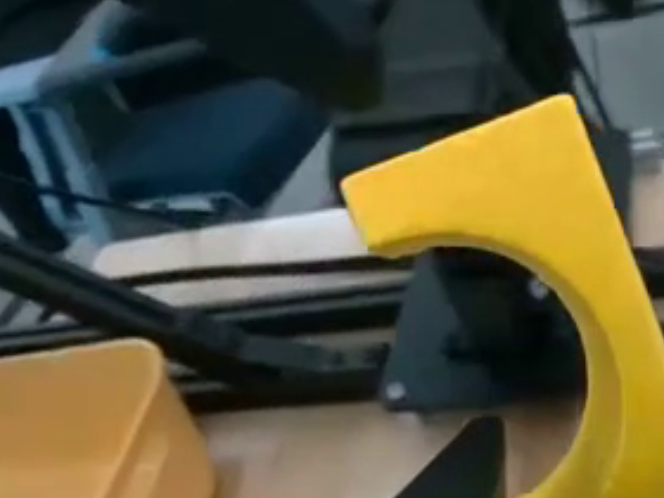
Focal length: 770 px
The spot at pixel (46, 171) is more remote from the camera than the yellow arch block at pixel (639, 390) by 144.2 cm.
The range from the camera to the spot at pixel (88, 48) is 85.4 cm.
The spot at pixel (302, 468) appears at a camera distance of 40.5 cm.
Of the spot at pixel (162, 387) and the spot at pixel (1, 418), the one farther from the camera is the spot at pixel (1, 418).
Straight-line distance, the spot at pixel (88, 48) to the yellow arch block at pixel (639, 390): 84.0 cm.
